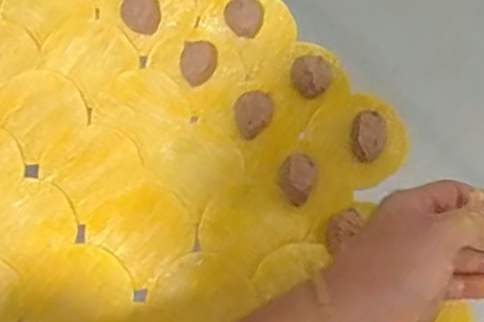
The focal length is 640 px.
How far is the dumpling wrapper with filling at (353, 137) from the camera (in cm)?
53.6
